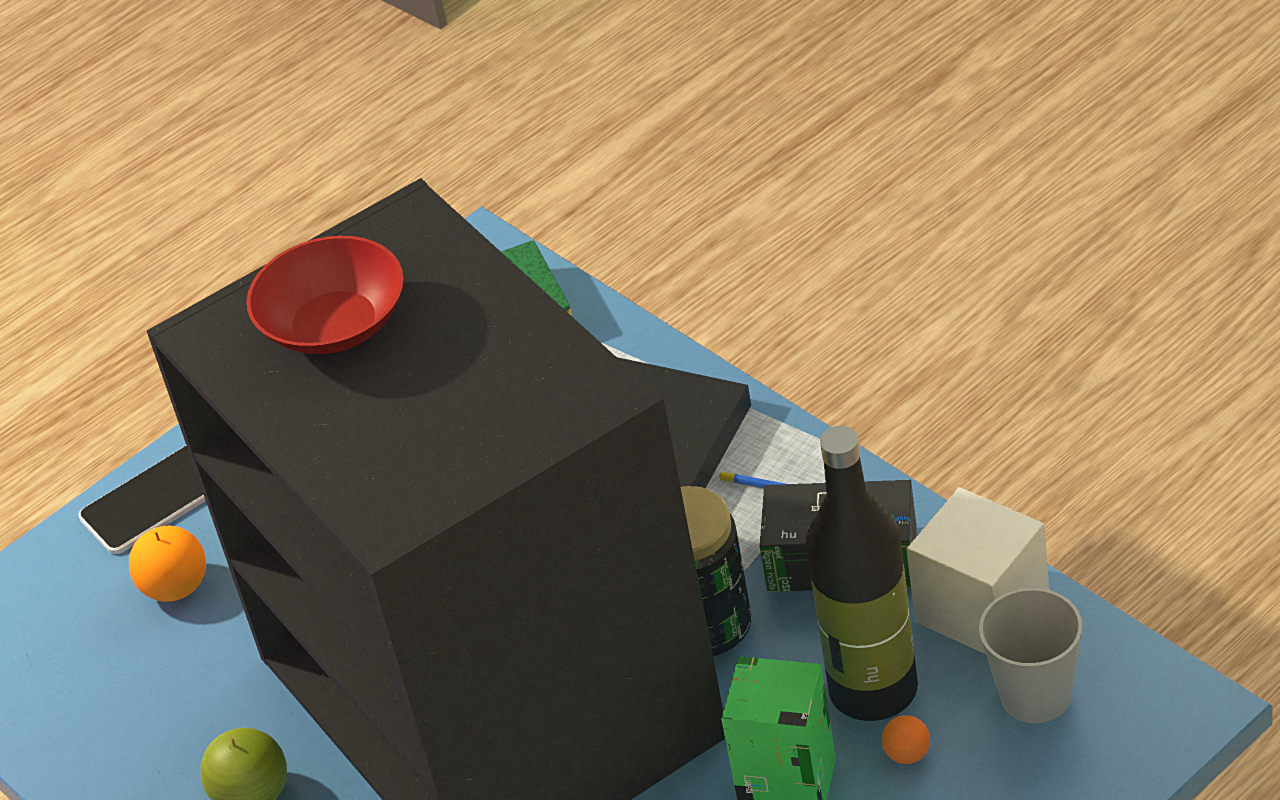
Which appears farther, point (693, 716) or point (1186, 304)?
point (1186, 304)

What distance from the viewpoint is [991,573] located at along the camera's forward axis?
258.6 cm

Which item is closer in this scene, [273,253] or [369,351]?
[369,351]

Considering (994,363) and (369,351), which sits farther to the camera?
(994,363)

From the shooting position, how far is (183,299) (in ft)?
13.27

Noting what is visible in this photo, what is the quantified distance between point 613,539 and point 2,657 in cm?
69.9

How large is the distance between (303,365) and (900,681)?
56.9 centimetres

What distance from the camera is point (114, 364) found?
3.98 m

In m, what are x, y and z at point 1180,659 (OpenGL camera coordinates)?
(0.452, -0.217, -2.618)

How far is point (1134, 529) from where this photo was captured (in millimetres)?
3539

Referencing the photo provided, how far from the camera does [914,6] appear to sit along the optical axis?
425.7 centimetres

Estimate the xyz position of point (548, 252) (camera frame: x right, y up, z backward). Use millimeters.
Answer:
(-90, 146, -3088)

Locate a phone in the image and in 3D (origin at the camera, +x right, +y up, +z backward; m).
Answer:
(144, 502), at (-0.461, -0.095, -2.910)

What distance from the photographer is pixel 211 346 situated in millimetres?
2455

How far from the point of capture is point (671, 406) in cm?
287.1

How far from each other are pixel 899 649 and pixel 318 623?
480mm

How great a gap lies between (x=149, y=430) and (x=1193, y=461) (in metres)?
1.28

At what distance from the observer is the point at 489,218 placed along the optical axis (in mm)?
3137

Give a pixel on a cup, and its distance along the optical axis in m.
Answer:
[1032,651], 2.616 m
